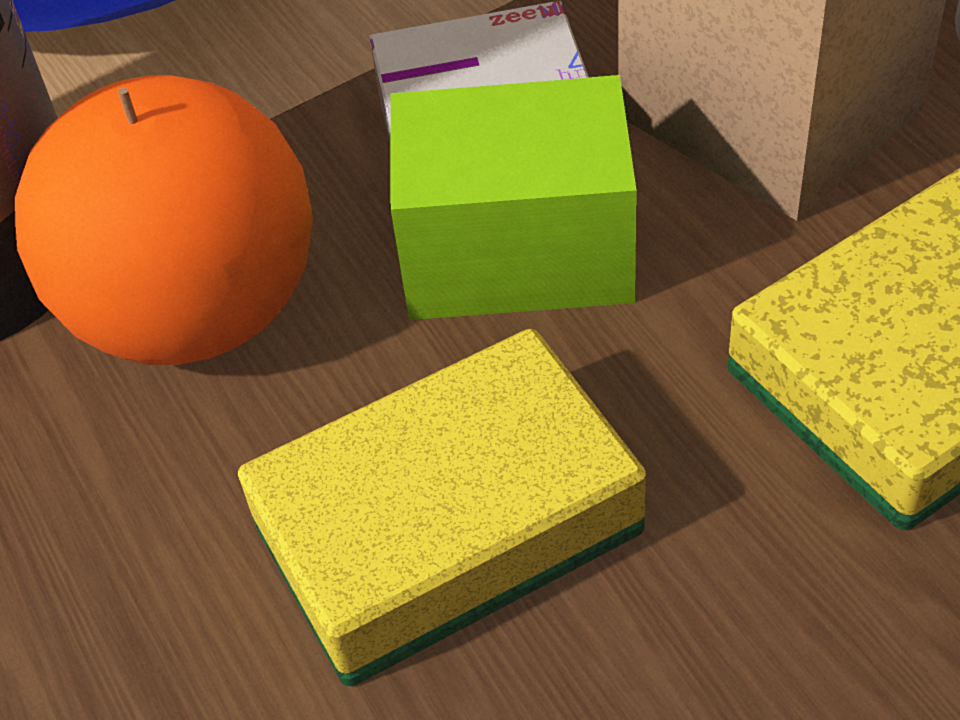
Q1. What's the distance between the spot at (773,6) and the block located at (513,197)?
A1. approx. 0.086m

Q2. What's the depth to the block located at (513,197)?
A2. approx. 0.404m

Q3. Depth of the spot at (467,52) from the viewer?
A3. approx. 0.473m

